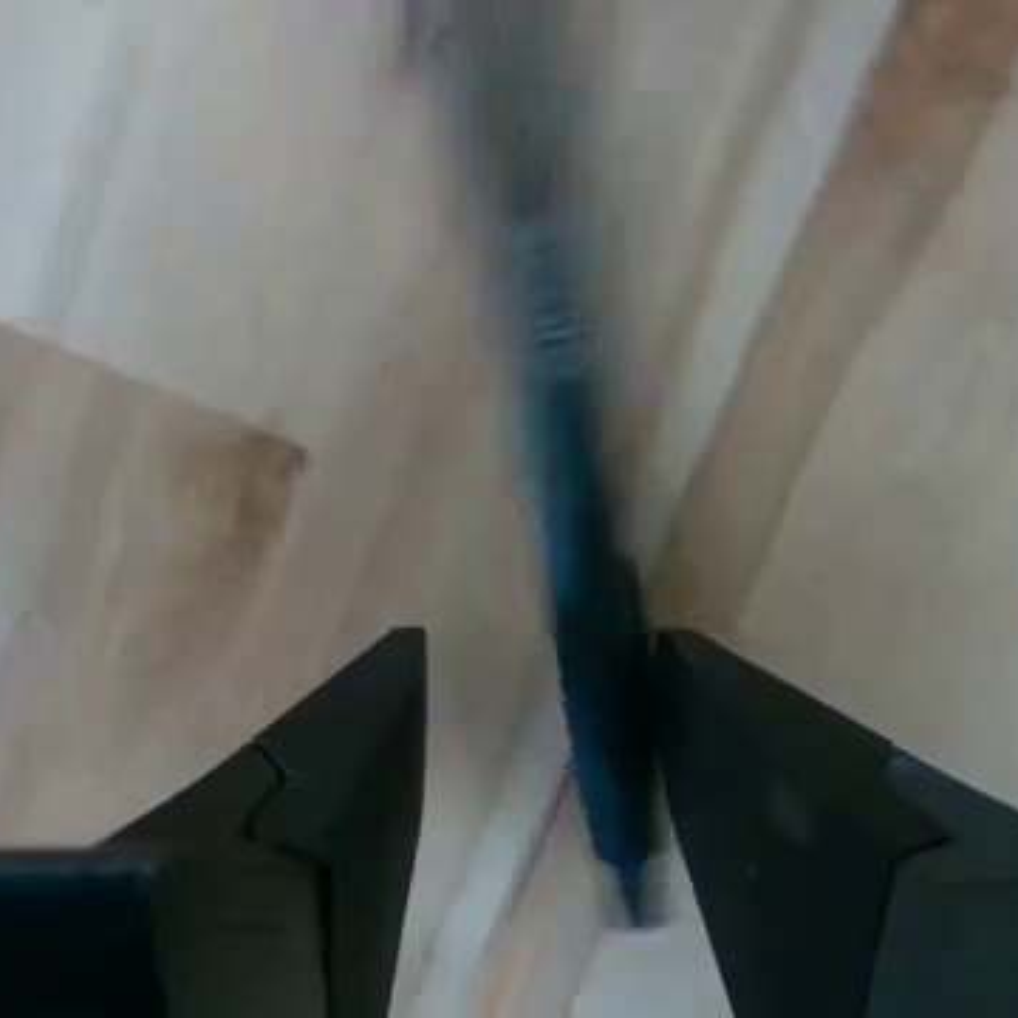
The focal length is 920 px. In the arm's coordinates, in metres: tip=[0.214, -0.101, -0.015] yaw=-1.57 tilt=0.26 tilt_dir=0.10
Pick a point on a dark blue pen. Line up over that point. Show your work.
Dark blue pen: pixel (572, 612)
Where the gripper would land: (557, 676)
Error right in the image: about 0.002 m
Error up in the image: about 0.009 m
Image right, in the arm's axes = (cos(yaw), sin(yaw)) = (cos(-1.57), sin(-1.57)) = (0.001, -1.000)
Image up, in the arm's axes = (-sin(yaw), cos(yaw)) = (1.000, 0.001)
Move = error right * image right + error up * image up = 0.002 * (0.001, -1.000) + 0.009 * (1.000, 0.001) = (0.009, -0.002) m
Goal = tip + move = (0.214, -0.101) + (0.009, -0.002) = (0.223, -0.103) m
Distance to move = sqrt(0.009^2 + (-0.002)^2) = 0.009 m
Lined up already (within 0.02 m)? 0.009 < 0.02, so yes
